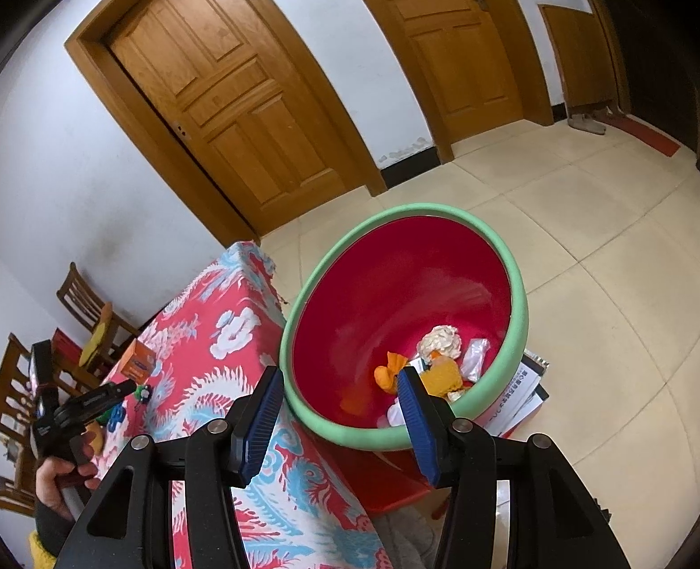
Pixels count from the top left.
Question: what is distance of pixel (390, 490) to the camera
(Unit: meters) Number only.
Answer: 0.221

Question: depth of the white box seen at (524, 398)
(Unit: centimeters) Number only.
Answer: 32.7

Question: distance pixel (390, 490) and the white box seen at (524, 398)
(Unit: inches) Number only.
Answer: 9.7

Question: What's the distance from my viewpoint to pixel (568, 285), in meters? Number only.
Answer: 0.656

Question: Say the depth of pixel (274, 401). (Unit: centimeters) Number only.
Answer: 9.8

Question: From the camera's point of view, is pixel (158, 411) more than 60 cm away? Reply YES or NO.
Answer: NO

